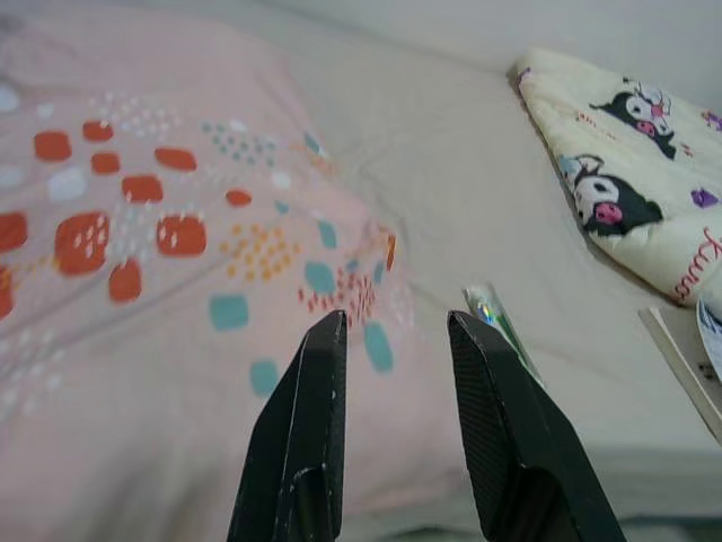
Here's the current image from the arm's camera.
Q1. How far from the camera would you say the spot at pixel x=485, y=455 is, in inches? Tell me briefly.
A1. Estimated at 3.2 inches.

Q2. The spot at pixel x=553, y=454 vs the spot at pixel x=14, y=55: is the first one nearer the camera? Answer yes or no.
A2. yes

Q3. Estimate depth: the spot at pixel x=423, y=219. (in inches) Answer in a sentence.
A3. It's about 26.4 inches away.

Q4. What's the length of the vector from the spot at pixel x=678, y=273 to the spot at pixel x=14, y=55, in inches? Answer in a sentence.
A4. I get 34.8 inches.

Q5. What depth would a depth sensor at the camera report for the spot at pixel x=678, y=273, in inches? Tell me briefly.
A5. About 27.7 inches from the camera.

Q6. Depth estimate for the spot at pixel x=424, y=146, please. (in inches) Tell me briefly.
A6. Estimated at 31.3 inches.

